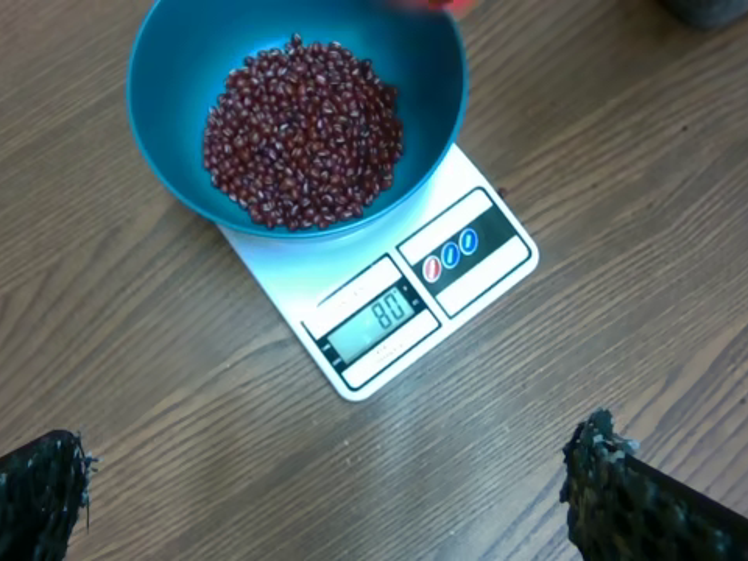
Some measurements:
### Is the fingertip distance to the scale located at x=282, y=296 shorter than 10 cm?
No

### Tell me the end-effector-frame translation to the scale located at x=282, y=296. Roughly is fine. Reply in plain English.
It's 3 cm left, 7 cm down and 20 cm forward in the gripper's frame.

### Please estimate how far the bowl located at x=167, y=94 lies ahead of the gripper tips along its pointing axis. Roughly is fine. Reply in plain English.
22 cm forward.

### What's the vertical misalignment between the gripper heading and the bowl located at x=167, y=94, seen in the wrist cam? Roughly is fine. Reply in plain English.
4 cm up in the wrist view.

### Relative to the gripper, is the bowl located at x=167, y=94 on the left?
Yes

